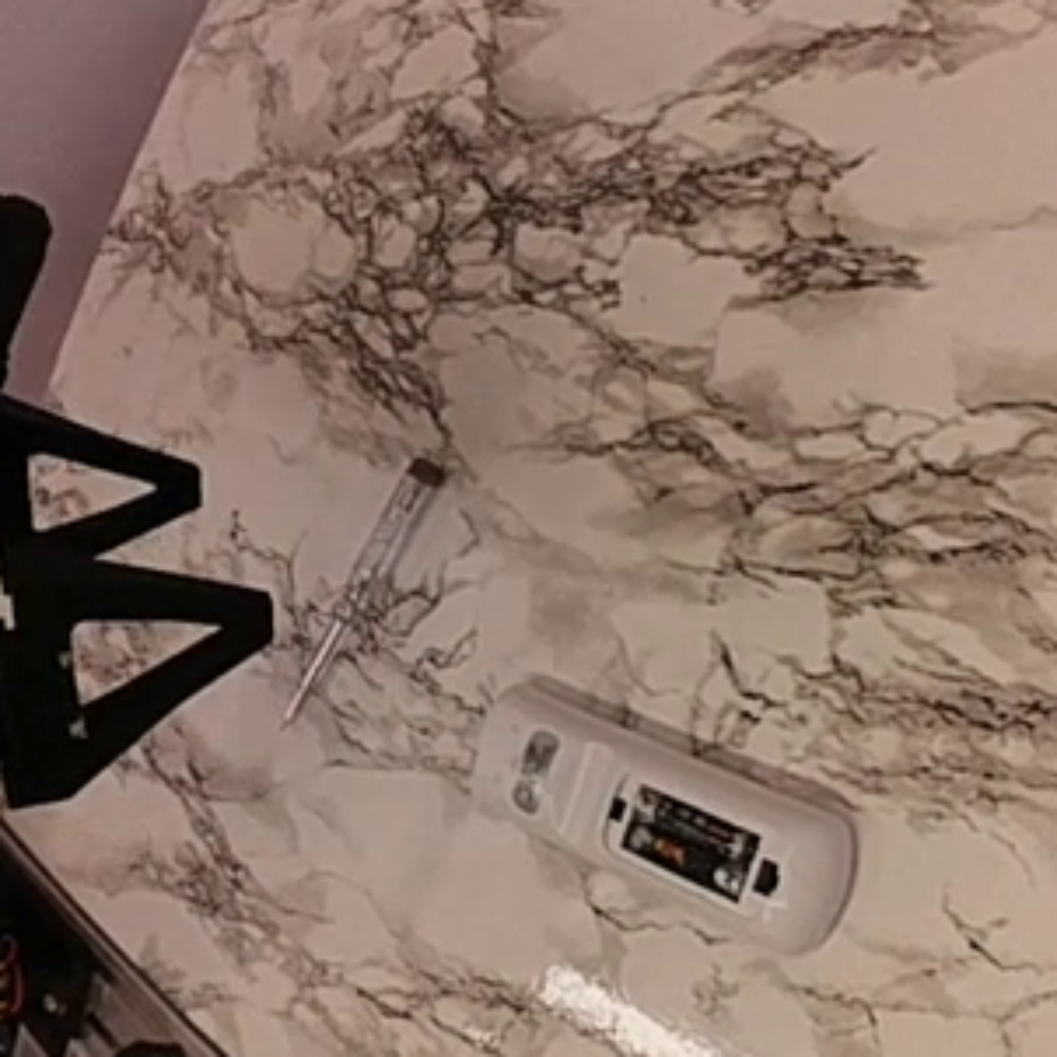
Set the gripper width for the white remote control at 733,848: how wide is it?
1: 4.3cm 2: 2.5cm 3: 12.5cm 4: 7.3cm
1: 4.3cm
Need depth of the white remote control at 733,848 from the camera.
1: 23.2cm 2: 34.8cm 3: 15.5cm
2: 34.8cm
